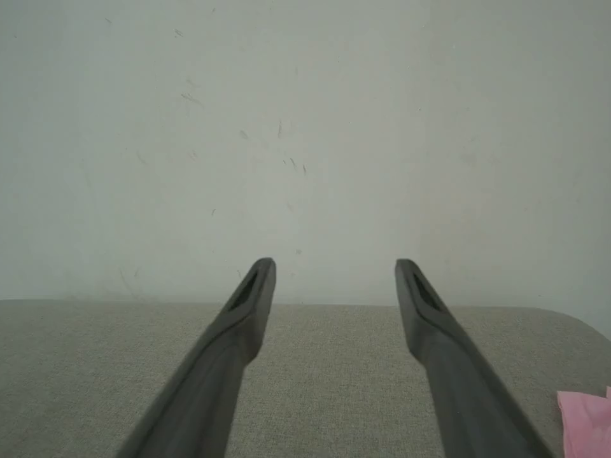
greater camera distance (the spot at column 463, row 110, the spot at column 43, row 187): the spot at column 43, row 187
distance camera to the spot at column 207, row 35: 496 millimetres
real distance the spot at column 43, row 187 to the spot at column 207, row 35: 469 millimetres
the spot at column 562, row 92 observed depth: 411 millimetres
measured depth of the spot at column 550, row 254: 496 millimetres
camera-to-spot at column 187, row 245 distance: 647 millimetres
